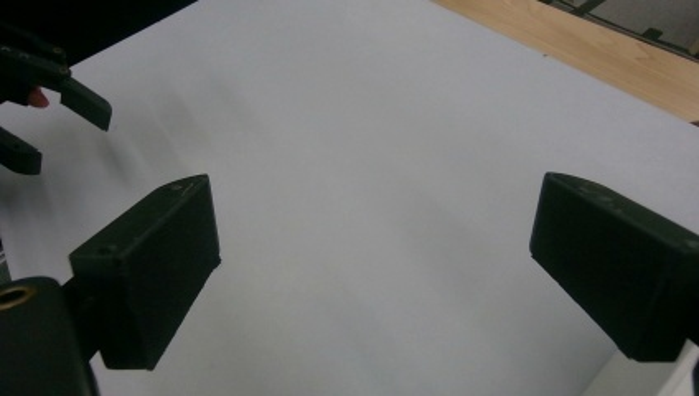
Query: From this vantage point, how far off is the spot at 591,175?
Result: Estimated at 27.1cm.
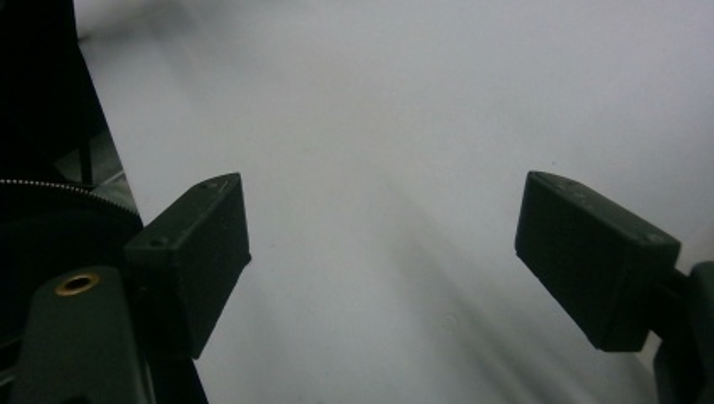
Query: From this vantage point, how far off is the spot at 189,175?
Result: Estimated at 22.8cm.
